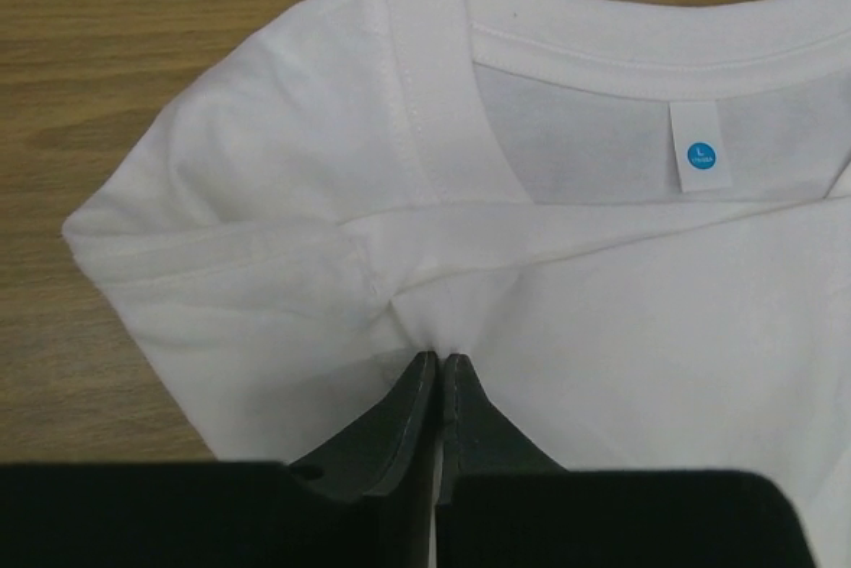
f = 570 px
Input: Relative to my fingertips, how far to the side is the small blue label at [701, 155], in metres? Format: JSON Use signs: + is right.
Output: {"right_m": 0.075}
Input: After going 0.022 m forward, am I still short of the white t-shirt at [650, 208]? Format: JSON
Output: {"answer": true}
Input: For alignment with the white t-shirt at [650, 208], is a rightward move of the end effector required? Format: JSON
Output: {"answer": true}
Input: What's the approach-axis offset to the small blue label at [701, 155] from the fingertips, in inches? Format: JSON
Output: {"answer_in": 2.2}
